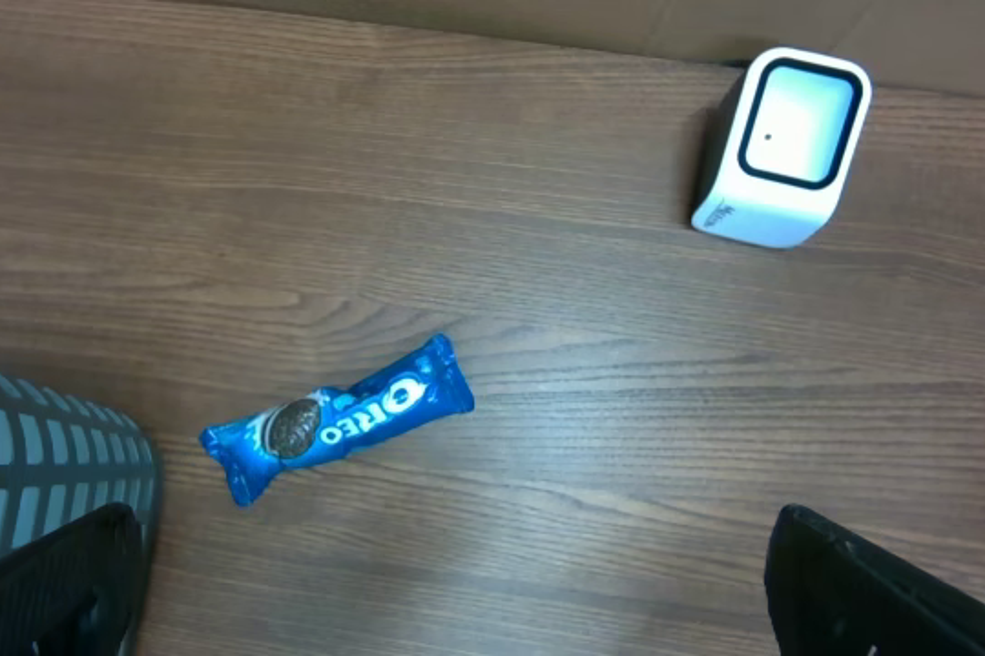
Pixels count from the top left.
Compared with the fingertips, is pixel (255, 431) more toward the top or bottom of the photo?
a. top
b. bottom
a
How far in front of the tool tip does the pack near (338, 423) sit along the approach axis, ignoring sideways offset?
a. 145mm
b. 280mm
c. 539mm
b
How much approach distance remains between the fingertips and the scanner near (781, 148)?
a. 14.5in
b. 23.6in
a
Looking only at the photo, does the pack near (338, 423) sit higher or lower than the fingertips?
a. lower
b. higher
b
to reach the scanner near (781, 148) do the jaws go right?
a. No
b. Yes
b
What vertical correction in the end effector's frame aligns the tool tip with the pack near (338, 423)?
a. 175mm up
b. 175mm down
b
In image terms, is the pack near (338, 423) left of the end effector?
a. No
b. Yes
b
